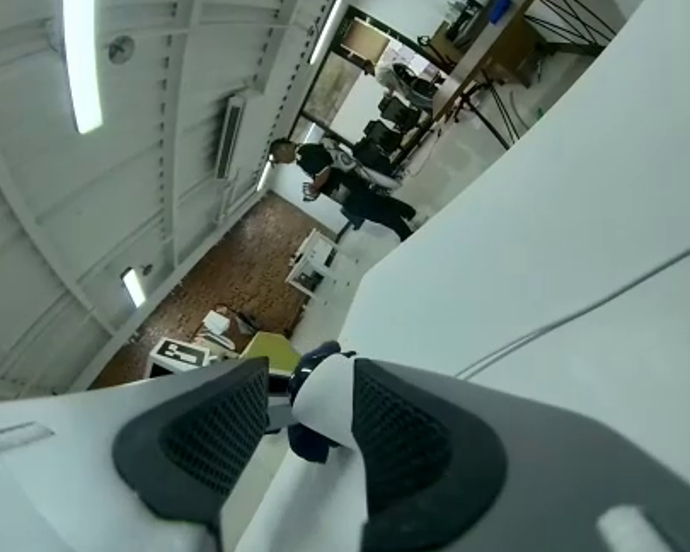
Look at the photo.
Estimate, in the real 3D scene, the distance from point column 256, row 310 to point column 372, row 249. Report lengths in cm. Round it. Number only. 261
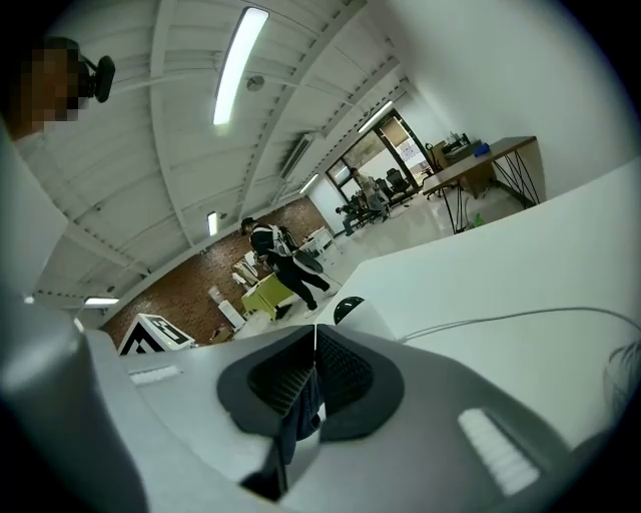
Estimate, in the real 3D scene, the distance from point column 251, row 301 to point column 197, row 319. Report lengths in cm. Round it. Number only. 239
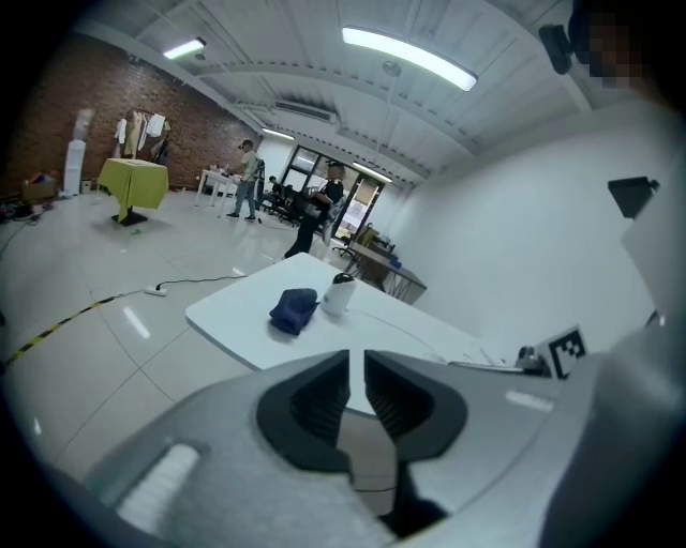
Estimate, in the real 3D scene, the distance from point column 377, row 145 to point column 441, row 202. Report lengths in cm. Round it. Number only. 204
